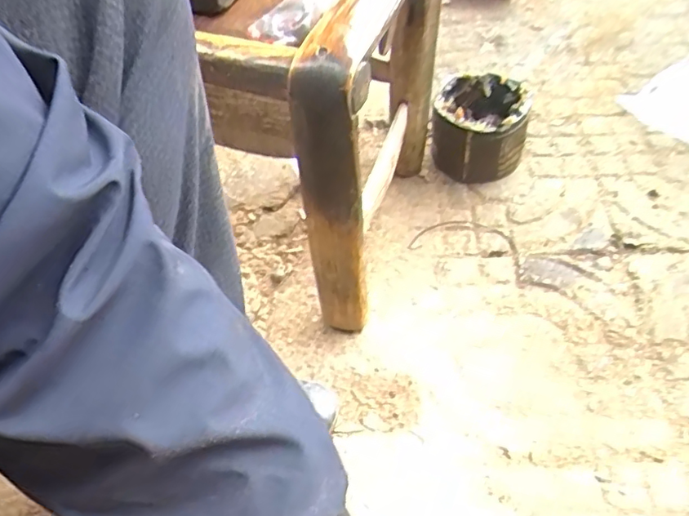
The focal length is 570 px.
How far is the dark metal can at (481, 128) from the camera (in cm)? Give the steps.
Opposite edges: (481, 74), (481, 183)
Real span: about 14.4 cm
Apparent span = 183 - 74 = 109 px
Depth = focal length * real span / apparent span = 570 * 14.4 / 109 = 75.3 cm
